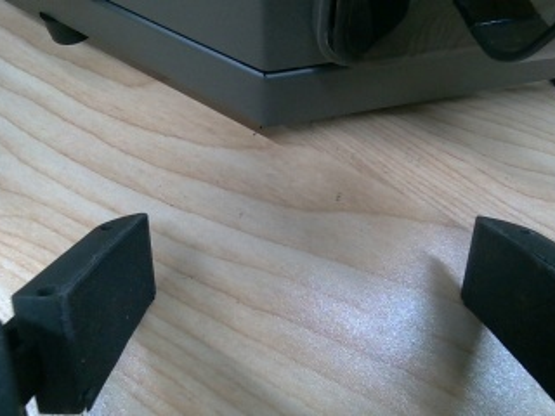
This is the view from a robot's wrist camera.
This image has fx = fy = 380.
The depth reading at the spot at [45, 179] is 0.080 m.
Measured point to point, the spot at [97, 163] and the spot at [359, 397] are 0.070 m apart.
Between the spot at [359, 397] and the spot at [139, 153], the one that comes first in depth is the spot at [359, 397].
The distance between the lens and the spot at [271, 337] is 0.066 m.
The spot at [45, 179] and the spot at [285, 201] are 0.052 m apart.
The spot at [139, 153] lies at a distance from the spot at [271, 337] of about 0.049 m.
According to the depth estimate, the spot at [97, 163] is 0.082 m from the camera.
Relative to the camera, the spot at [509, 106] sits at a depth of 0.093 m.
